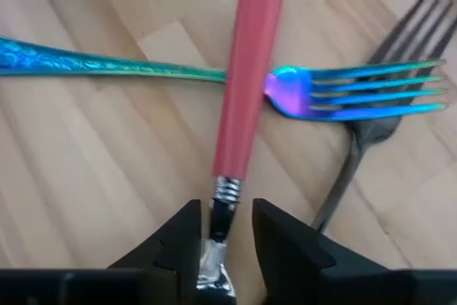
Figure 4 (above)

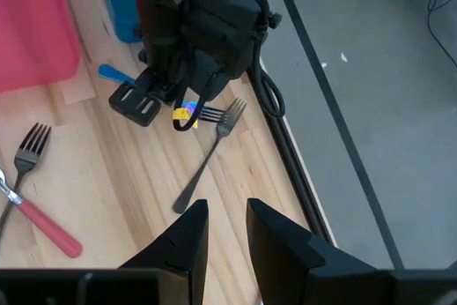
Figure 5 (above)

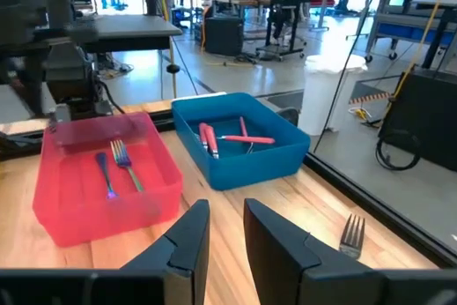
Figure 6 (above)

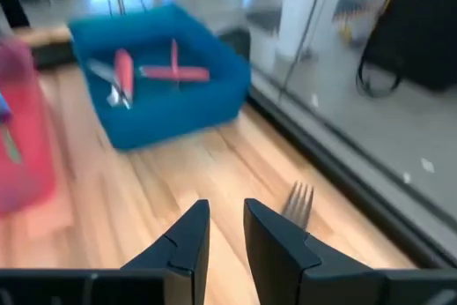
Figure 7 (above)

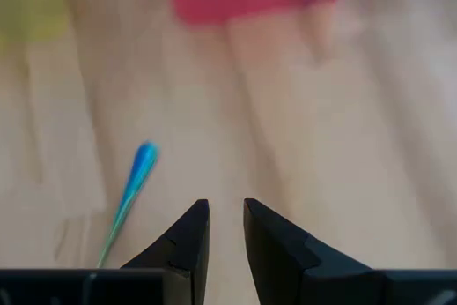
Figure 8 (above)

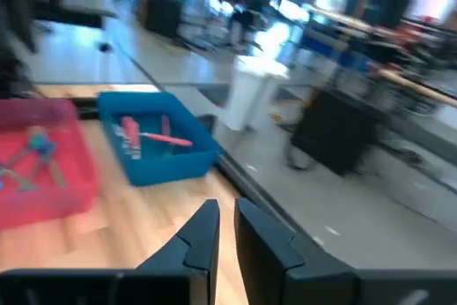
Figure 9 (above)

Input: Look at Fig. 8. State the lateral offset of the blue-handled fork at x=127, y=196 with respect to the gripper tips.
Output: 71 mm left
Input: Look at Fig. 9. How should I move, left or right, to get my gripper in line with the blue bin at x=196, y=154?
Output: Left
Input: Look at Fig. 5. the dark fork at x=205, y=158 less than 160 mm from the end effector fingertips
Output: Nope
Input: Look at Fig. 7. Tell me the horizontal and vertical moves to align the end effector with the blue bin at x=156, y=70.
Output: 78 mm left; 33 mm up
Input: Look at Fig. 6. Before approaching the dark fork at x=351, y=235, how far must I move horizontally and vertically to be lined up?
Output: 191 mm right; 175 mm down
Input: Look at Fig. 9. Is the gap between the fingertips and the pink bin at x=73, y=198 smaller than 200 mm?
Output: Nope
